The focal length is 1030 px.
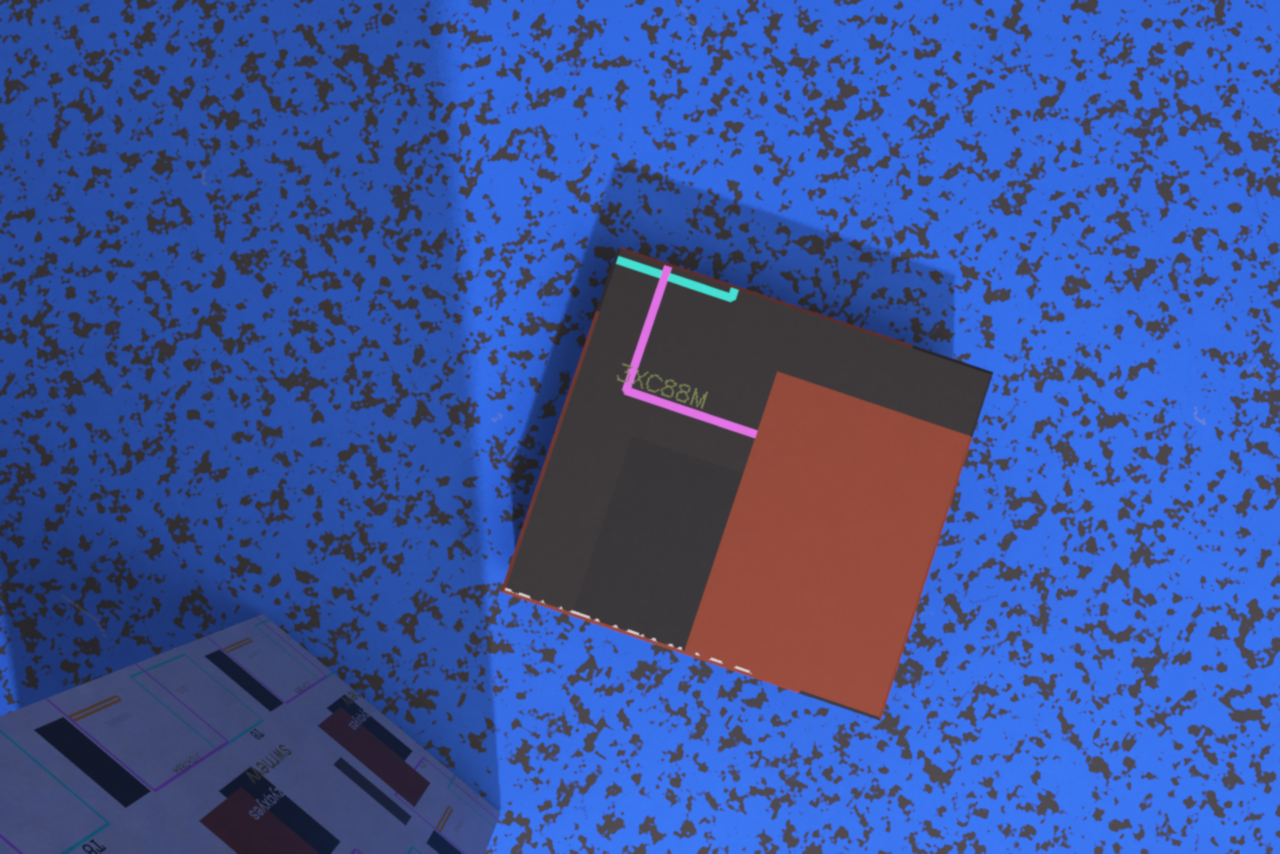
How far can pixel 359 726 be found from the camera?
216mm

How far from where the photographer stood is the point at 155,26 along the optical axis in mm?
238

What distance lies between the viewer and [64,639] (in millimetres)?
232

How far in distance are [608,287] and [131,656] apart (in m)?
0.137

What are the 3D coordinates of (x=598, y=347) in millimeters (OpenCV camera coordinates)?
(-8, -16, 207)

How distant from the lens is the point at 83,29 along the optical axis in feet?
0.779

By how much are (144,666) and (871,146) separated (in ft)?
0.604

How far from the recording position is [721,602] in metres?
0.205

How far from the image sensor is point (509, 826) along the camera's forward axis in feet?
0.756

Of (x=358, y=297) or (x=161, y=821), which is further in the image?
(x=358, y=297)

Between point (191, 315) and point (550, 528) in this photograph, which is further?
point (191, 315)

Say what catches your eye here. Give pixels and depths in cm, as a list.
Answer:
- box (748,483): 20.6 cm

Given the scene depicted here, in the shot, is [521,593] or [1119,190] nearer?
[521,593]

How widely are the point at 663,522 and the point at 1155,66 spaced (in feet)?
0.515

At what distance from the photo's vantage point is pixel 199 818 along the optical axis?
0.485ft

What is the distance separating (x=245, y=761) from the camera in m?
0.171

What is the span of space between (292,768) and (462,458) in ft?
0.256

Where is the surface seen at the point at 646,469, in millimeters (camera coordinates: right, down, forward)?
(1, 9, 206)
